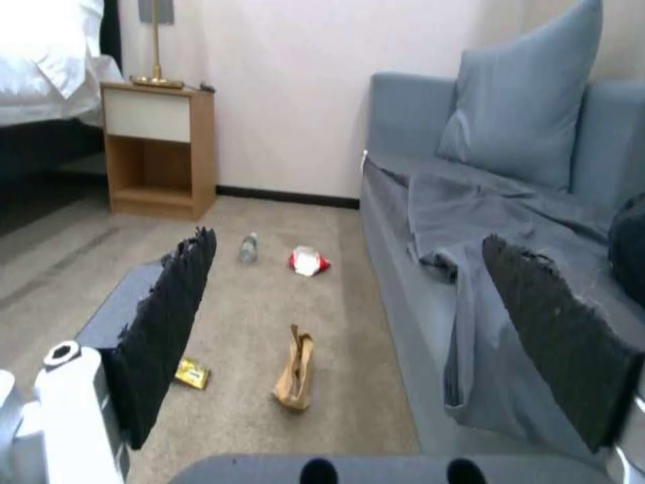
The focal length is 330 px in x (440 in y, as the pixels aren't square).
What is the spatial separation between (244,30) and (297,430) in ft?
5.204

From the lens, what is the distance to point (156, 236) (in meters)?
1.354

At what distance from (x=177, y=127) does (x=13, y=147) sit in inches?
21.47

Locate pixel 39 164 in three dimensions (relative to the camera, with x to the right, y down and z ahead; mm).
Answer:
(-1076, -223, 1230)

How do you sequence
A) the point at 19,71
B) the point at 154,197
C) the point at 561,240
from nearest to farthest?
the point at 561,240
the point at 19,71
the point at 154,197

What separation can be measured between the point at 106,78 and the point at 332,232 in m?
1.230

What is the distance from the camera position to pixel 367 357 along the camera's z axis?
2.926 feet

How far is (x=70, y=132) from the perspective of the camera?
54.15 inches

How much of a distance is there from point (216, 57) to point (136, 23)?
42.6 centimetres

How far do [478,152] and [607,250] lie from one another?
0.715 meters

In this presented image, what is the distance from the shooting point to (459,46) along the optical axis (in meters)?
1.740

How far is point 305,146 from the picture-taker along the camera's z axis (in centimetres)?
185.8

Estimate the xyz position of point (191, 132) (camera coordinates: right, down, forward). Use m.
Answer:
(-0.588, -0.367, 1.450)

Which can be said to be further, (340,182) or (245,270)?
(340,182)

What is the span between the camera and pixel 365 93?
179.4 centimetres

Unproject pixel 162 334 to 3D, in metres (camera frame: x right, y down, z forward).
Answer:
(-0.038, 0.016, 0.076)

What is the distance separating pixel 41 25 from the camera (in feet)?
3.806

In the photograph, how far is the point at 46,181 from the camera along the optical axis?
72.52 inches

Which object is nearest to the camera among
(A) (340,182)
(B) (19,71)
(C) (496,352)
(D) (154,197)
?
(C) (496,352)

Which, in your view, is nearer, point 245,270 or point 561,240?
point 561,240

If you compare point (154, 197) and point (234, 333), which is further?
point (154, 197)

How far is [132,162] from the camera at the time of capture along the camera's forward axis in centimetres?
166.2

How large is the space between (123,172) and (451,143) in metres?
1.577
